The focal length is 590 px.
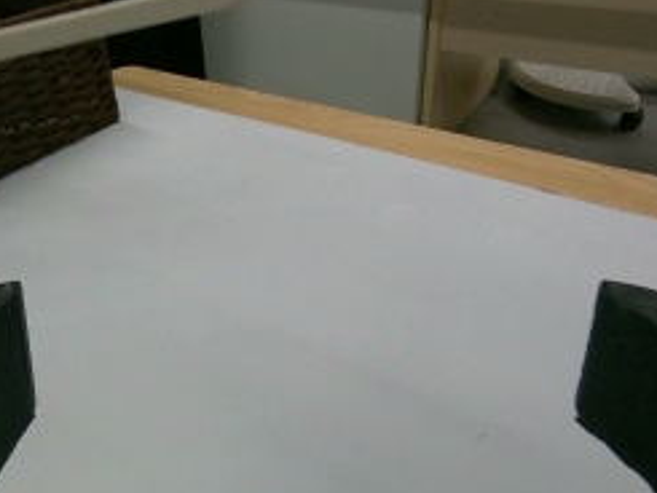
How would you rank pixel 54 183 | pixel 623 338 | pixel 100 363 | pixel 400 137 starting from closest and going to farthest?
pixel 623 338 → pixel 100 363 → pixel 54 183 → pixel 400 137

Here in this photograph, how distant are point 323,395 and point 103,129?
379mm

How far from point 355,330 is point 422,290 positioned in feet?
0.173

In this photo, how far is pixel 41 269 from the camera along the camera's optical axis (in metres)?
0.371

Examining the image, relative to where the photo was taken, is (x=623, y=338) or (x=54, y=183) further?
(x=54, y=183)

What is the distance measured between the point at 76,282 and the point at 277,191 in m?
0.164

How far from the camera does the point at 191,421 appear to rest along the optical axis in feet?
0.905

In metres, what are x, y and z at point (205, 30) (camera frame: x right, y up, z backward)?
(-0.378, 0.658, -1.756)

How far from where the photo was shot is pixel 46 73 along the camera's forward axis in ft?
1.552

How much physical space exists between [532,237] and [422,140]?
0.183 m

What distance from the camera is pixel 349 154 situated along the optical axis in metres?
0.492

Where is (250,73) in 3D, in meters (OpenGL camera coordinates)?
(-0.241, 0.528, -1.778)

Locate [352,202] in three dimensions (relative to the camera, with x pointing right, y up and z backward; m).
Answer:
(0.016, 0.032, -0.432)

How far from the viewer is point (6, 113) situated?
45.3 centimetres

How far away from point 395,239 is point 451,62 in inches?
54.02

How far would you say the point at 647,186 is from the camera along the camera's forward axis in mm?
480

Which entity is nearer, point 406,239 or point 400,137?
point 406,239

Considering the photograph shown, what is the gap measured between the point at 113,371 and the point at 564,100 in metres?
1.818

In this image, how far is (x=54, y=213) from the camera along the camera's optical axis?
0.427 metres

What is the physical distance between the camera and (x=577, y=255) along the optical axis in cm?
38.0

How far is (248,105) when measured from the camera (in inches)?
24.17

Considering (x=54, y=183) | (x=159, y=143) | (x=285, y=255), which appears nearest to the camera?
(x=285, y=255)

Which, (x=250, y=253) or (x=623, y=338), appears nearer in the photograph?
(x=623, y=338)
